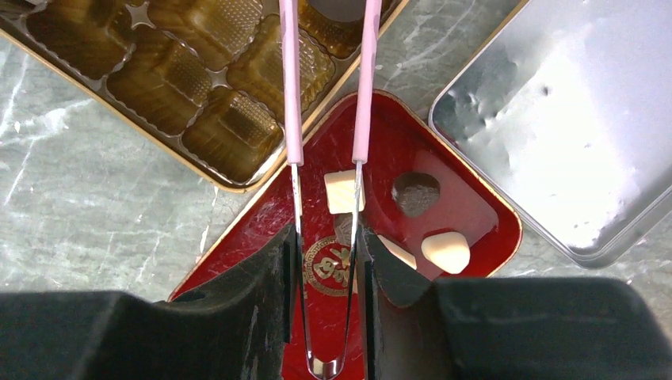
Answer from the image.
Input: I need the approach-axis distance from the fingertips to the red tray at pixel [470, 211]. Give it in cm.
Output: 7.0 cm.
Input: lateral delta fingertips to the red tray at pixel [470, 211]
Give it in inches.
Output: Right 4.0 in.
